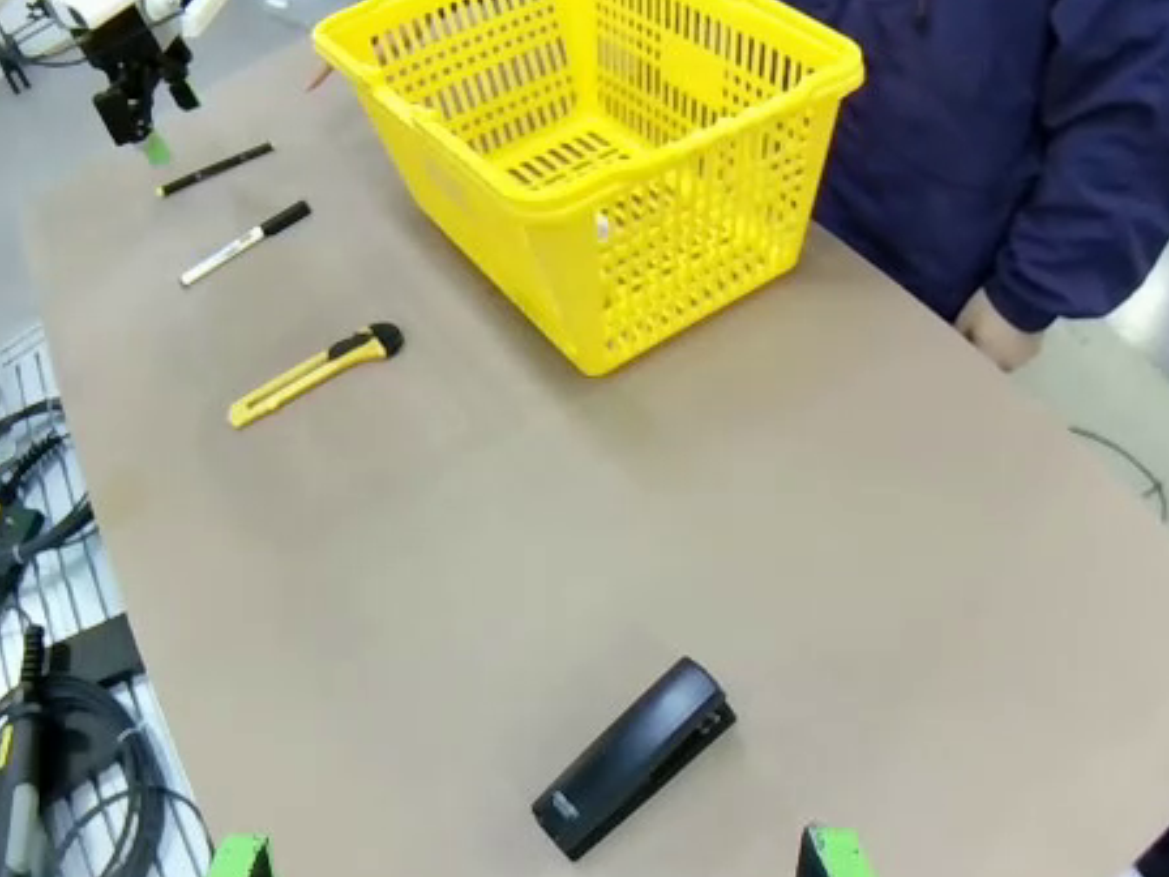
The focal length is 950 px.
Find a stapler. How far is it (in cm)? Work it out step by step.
Position in the image: (635, 755)
Opposite edges: (549, 835), (717, 682)
Apparent size = √((717 - 549)² + (835 - 682)²) = 227 px
Physical size ≈ 11.3 cm
Depth = focal length × physical size / apparent size = 950 × 11.3 / 227 = 47.3 cm
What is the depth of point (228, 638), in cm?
59.6
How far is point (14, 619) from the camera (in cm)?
82.6
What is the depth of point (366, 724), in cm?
54.6
